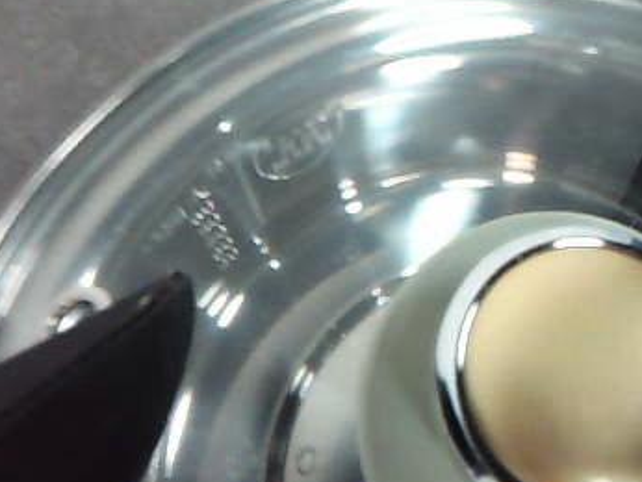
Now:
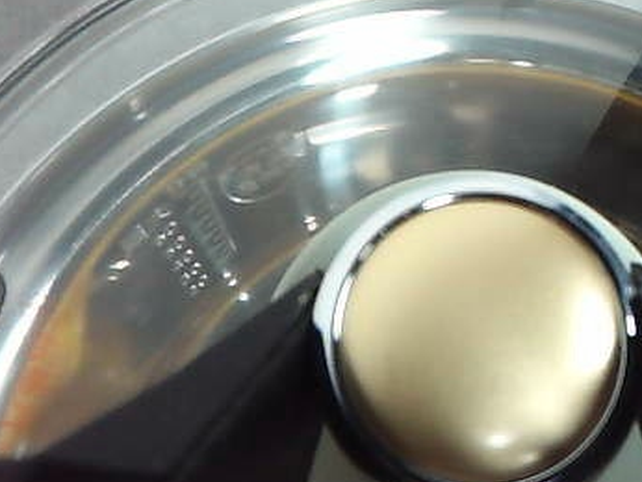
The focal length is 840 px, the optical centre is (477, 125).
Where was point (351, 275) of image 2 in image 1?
moved
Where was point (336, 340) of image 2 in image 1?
moved
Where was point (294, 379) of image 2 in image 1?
on the gripper
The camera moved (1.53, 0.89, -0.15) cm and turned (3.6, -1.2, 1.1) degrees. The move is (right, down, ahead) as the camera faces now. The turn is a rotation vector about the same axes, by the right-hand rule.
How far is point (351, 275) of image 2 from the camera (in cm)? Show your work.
Match in image 1: it moved, so can't triangulate
Depth by eye ≈ 11.0 cm
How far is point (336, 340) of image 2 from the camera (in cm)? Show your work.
Match in image 1: it moved, so can't triangulate
Depth by eye ≈ 10.8 cm
